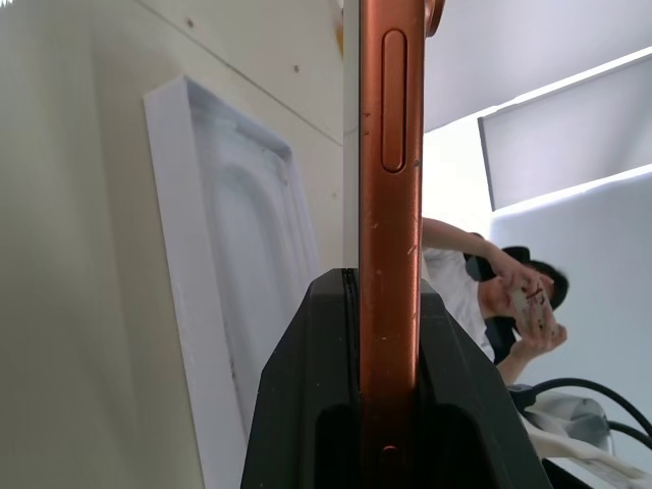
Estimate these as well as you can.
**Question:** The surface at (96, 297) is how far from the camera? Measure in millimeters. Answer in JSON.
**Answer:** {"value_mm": 116}

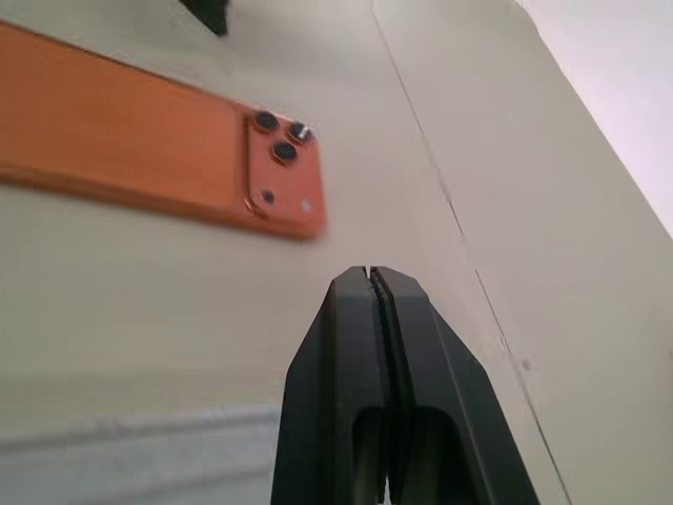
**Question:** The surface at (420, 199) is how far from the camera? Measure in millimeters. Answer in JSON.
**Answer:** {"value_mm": 278}

